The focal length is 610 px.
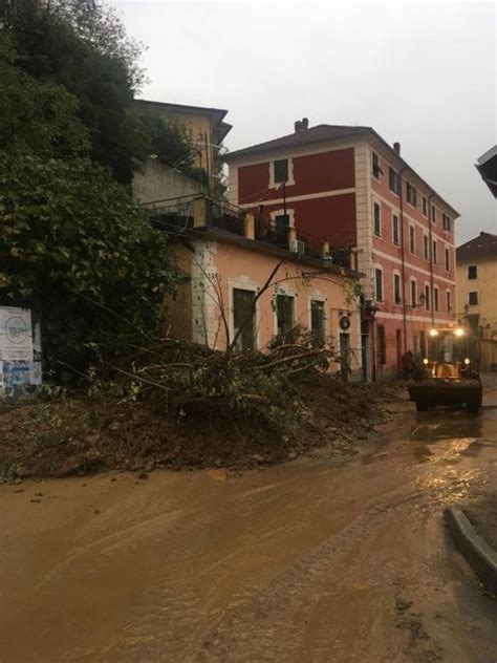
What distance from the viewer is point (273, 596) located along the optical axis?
4824mm

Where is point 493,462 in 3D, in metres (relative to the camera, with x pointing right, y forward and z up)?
(4.15, 10.41, -2.21)

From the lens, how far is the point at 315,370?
1530 centimetres

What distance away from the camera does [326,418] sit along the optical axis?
13578 millimetres

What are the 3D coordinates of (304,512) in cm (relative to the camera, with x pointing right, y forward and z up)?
(67, 738, -218)

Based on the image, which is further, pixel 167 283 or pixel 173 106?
pixel 173 106

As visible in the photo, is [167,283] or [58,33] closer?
[167,283]

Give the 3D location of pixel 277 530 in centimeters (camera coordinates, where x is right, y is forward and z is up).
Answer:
(31, 667, -216)

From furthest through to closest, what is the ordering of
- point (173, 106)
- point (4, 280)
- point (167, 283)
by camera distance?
point (173, 106) > point (167, 283) > point (4, 280)

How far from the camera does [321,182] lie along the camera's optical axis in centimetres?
3014

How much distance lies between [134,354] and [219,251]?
6098mm

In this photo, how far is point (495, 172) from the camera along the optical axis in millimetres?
6910

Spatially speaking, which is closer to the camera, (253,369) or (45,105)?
(253,369)

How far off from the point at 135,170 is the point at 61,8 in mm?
5408

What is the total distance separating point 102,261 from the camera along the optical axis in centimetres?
1254

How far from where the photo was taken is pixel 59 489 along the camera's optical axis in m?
8.29

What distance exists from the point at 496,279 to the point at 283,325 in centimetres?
4449

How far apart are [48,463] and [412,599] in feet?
19.4

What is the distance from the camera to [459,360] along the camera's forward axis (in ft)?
61.4

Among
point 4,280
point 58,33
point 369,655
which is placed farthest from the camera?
point 58,33

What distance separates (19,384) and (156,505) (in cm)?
509

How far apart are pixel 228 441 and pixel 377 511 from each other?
3549 mm

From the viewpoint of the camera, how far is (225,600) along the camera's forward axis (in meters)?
4.77
